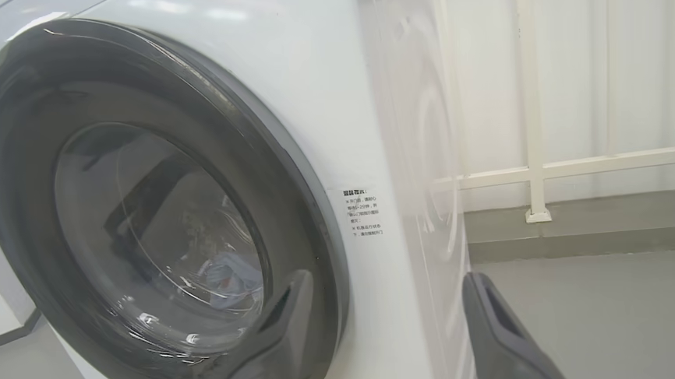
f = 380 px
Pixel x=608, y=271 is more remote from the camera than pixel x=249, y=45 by 59.7 cm.
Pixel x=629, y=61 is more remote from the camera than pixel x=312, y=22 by 75.9 cm.
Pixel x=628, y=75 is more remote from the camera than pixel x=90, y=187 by 56.6 cm.
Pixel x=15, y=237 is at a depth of 50.8 cm.
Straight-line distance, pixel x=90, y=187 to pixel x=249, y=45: 32.2 cm.
